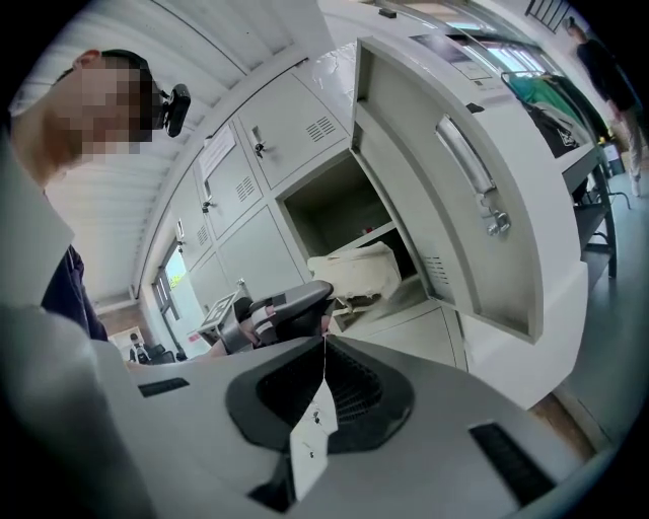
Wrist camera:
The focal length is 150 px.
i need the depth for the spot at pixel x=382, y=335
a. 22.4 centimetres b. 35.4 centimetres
b.
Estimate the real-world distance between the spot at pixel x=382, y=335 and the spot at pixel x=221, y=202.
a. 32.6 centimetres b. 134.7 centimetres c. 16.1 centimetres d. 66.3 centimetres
d.
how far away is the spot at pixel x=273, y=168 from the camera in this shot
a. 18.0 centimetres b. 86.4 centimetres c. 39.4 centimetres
c.
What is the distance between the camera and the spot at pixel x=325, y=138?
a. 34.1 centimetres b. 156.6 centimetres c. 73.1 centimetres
a.
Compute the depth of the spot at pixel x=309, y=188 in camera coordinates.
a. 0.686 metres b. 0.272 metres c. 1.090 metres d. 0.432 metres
d.
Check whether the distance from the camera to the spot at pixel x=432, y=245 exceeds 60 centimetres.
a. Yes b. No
b.
